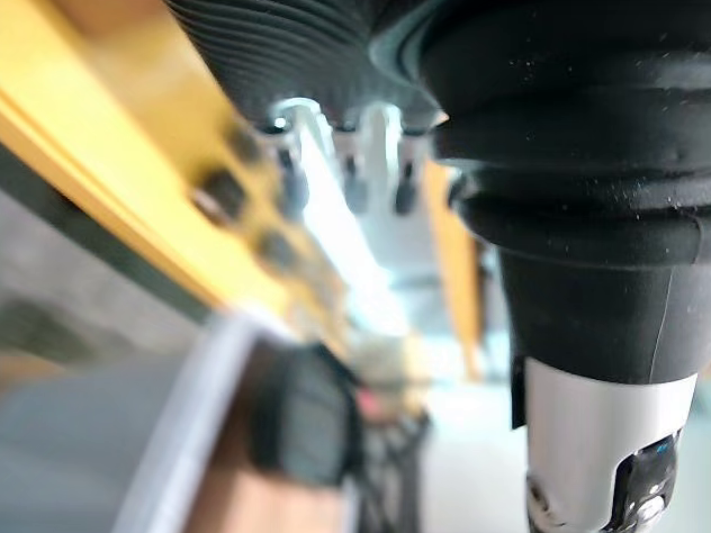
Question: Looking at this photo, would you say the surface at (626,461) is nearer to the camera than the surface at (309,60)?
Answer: yes

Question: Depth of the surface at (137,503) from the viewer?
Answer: 252 millimetres

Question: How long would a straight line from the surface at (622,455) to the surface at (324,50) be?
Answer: 110 millimetres

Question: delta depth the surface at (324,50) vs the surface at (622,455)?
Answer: 20 millimetres

